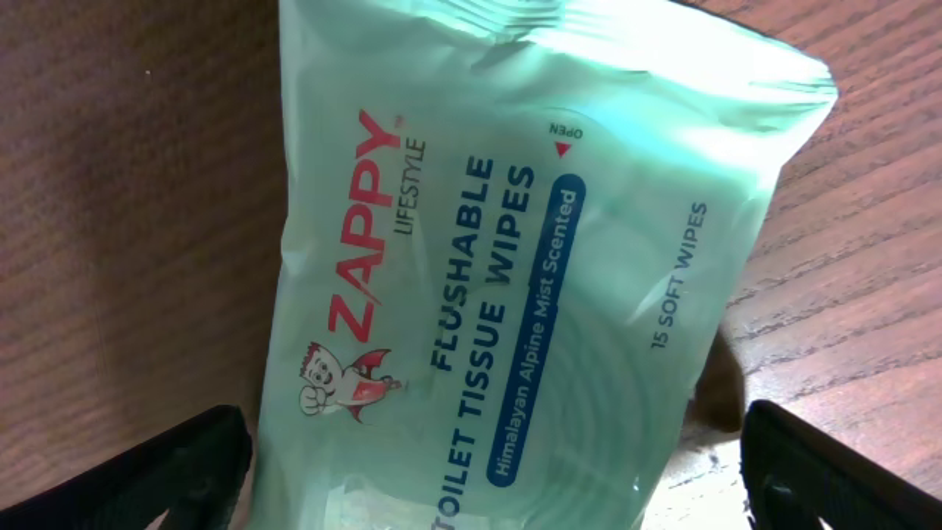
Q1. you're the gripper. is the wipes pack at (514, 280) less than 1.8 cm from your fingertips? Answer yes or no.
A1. No

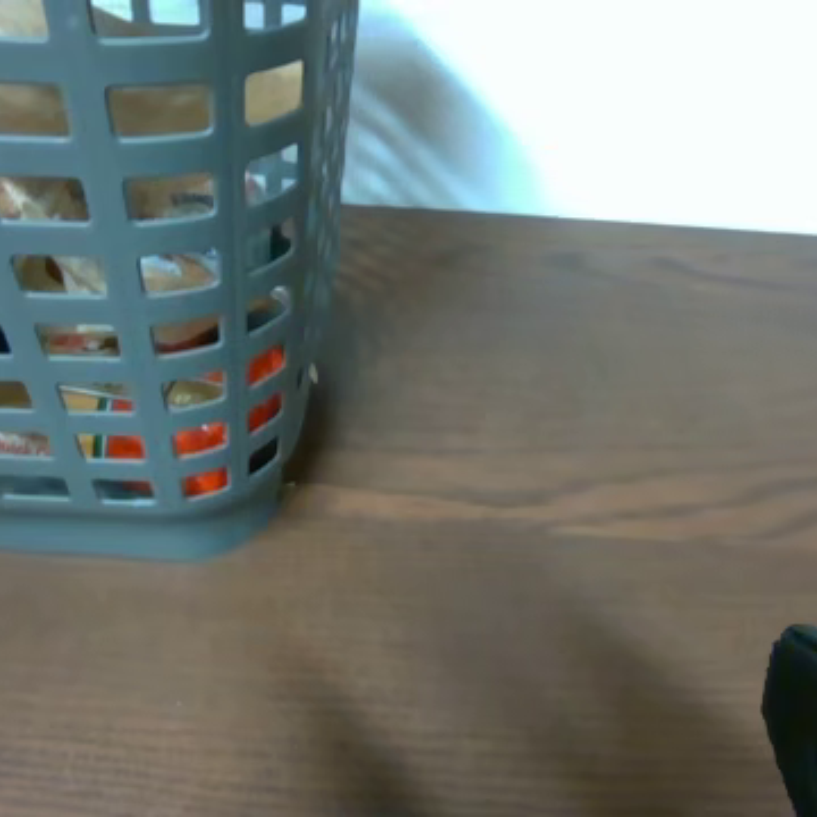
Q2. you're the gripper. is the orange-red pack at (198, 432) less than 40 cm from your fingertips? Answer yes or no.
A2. Yes

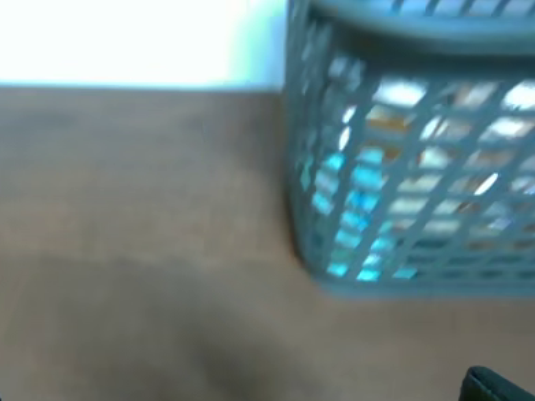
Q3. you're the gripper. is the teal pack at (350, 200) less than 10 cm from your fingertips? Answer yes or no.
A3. No

